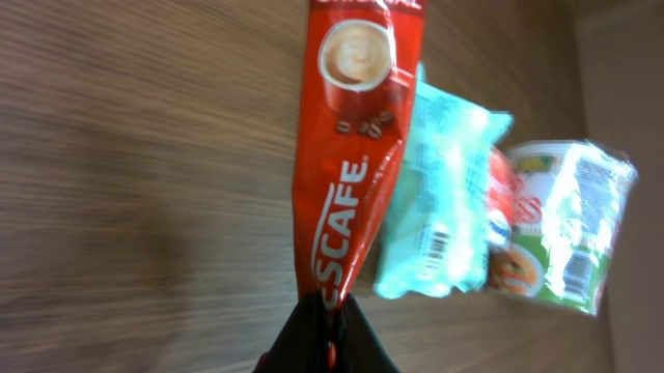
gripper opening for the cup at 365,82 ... 1.7 centimetres
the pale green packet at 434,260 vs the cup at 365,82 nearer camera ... the cup
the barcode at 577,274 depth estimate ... 22.8 centimetres
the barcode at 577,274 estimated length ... 3.3 centimetres
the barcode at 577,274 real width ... 1.9 centimetres
